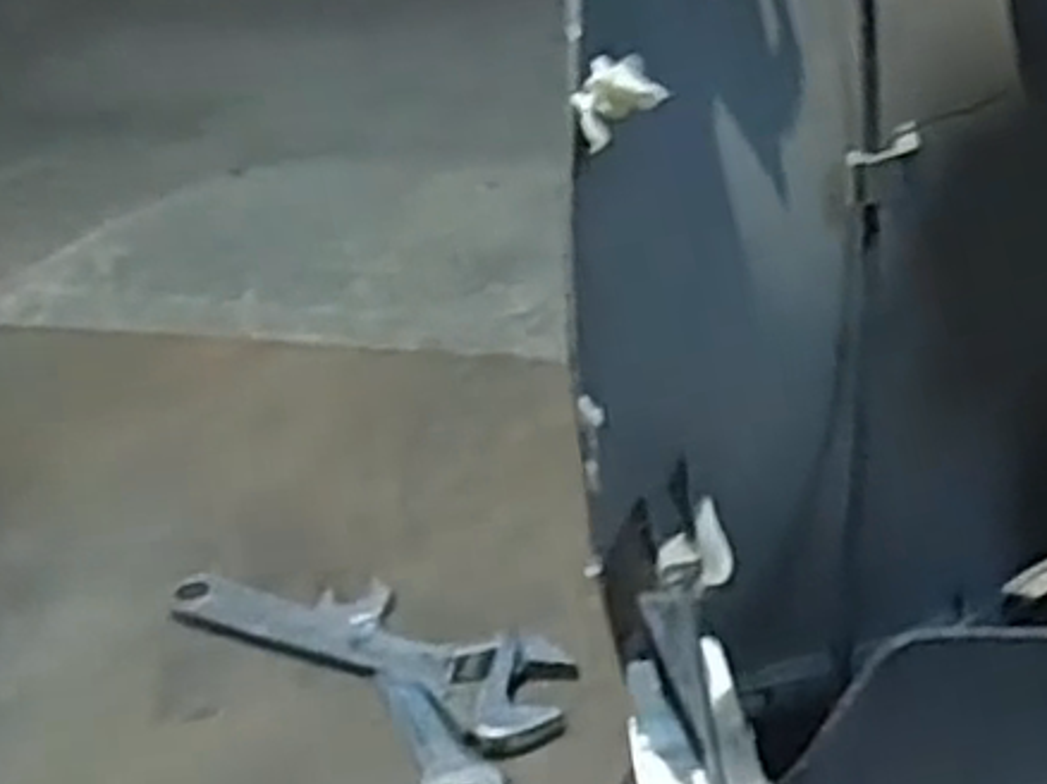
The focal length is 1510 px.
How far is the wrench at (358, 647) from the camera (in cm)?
116.9
